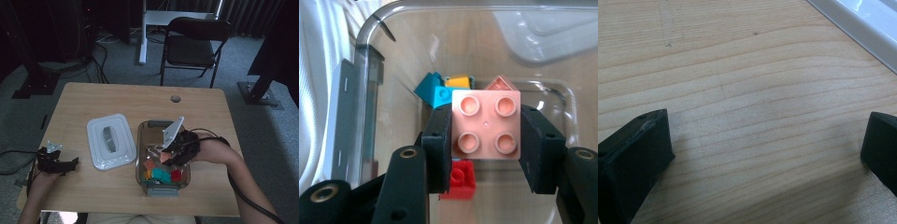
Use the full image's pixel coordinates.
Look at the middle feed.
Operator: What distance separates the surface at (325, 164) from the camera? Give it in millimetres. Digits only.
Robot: 142
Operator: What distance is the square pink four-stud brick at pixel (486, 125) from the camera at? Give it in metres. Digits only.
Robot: 0.102
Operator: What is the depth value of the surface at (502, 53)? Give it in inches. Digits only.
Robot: 10.4
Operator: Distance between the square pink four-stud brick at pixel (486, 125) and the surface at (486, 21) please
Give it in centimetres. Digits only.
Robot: 21.8
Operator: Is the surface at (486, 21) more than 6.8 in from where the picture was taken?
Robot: Yes
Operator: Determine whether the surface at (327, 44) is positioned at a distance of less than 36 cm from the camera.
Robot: Yes
